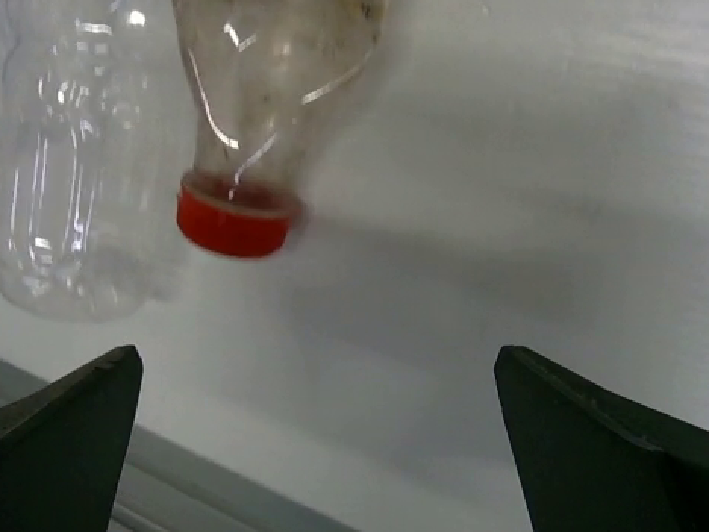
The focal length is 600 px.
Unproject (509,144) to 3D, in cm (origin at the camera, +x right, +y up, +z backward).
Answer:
(4.8, 3.7, -18.6)

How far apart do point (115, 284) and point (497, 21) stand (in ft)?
0.643

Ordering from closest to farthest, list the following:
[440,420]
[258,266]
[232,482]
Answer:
1. [440,420]
2. [258,266]
3. [232,482]

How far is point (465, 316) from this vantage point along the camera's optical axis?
7.97 inches

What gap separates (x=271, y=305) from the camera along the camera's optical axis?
0.235 meters

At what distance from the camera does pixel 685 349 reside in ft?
0.578

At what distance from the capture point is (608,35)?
16.9cm

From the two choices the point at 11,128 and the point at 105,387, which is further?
the point at 11,128

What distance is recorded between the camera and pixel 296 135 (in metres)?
0.196

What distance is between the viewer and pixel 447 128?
7.60 inches

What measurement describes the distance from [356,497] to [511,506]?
0.061 metres

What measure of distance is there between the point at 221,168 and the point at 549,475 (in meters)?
0.134

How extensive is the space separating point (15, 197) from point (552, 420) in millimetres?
280

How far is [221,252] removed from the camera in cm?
19.8

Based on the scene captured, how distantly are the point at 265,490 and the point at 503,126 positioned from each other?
17.9 centimetres

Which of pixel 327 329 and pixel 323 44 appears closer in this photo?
pixel 323 44

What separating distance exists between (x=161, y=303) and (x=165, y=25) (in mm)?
117

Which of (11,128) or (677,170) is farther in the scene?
(11,128)

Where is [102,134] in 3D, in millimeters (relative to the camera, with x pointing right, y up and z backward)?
(-111, 58, -257)

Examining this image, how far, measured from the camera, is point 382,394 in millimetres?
222

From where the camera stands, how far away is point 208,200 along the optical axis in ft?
0.632

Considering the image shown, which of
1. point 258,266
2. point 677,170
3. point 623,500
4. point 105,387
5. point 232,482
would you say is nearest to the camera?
point 623,500

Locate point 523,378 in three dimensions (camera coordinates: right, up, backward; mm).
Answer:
(37, -24, -131)
